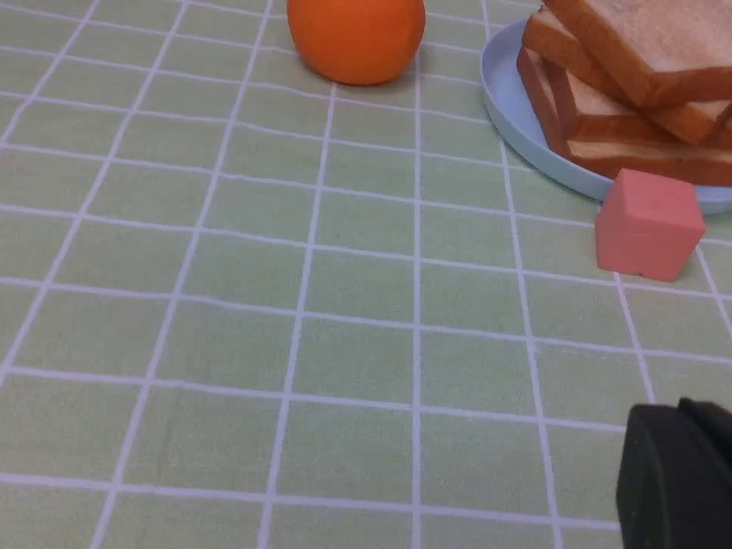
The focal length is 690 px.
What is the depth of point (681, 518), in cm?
8.6
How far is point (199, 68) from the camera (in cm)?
38.2
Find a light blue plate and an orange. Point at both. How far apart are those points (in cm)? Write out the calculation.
Light blue plate: at (506, 100), depth: about 40.8 cm
Orange: at (357, 36), depth: about 36.4 cm
Difference in the image plane: about 8.8 cm
Depth difference = 40.8 - 36.4 = 4.4 cm
Straight-line distance = sqrt(difference in the image plane^2 + depth difference^2) = sqrt(8.8^2 + 4.4^2) = 9.8 cm
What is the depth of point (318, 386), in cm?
25.4
